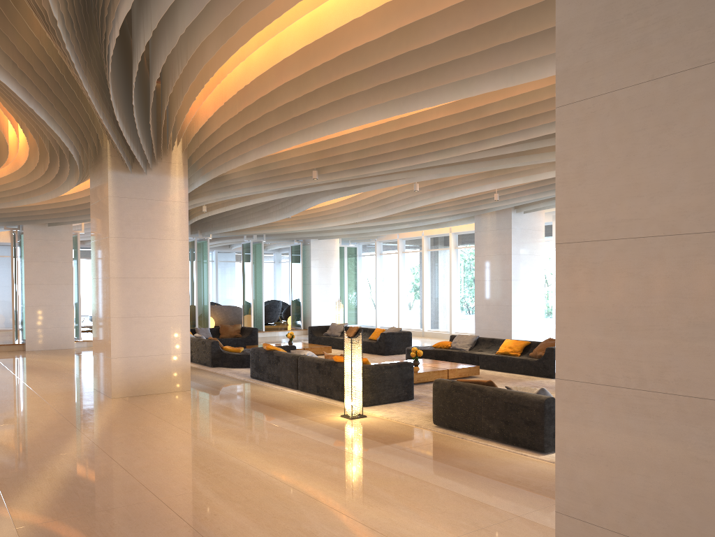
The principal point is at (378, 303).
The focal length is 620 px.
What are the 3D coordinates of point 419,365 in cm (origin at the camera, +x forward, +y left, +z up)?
(1175, -77, -116)

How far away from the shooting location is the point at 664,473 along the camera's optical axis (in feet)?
8.11

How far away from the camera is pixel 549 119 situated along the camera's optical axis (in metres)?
7.17

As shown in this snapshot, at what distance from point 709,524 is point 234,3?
174 inches

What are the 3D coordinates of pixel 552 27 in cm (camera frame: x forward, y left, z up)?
(504, -141, 225)

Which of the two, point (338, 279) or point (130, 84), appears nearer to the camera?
point (130, 84)

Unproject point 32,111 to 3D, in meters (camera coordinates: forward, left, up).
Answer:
(6.68, 3.74, 2.08)

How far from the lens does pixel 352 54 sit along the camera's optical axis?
235 inches

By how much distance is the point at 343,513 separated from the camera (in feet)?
15.2

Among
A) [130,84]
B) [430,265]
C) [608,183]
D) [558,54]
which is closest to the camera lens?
[608,183]

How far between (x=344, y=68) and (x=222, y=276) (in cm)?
2376

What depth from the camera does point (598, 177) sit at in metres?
2.68

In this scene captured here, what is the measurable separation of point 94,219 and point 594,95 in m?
9.50

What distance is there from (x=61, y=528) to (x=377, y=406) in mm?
4910

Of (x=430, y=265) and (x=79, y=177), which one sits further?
(x=430, y=265)

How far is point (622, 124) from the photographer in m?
2.59

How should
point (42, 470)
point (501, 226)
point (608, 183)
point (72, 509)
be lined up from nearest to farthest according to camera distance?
1. point (608, 183)
2. point (72, 509)
3. point (42, 470)
4. point (501, 226)

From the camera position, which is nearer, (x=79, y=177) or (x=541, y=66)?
(x=541, y=66)

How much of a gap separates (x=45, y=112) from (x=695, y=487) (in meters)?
7.06

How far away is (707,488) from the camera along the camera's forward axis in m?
2.34

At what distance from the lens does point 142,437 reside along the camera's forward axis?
7064 millimetres

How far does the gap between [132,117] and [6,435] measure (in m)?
4.22

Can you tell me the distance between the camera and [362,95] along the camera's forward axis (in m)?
6.57
